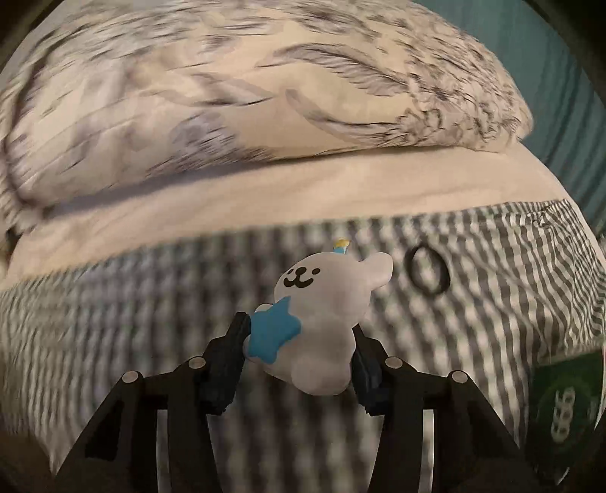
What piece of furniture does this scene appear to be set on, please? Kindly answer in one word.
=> Bed
Please report the distance between the lens and point <275, 202>.
=> 0.192 m.
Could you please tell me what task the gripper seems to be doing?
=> The gripper seems to be picking up or holding a small white toy animal.
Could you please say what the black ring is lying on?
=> The black ring is lying on a checked cloth.
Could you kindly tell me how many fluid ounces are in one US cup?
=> There are 8 US fluid ounces in one US cup.
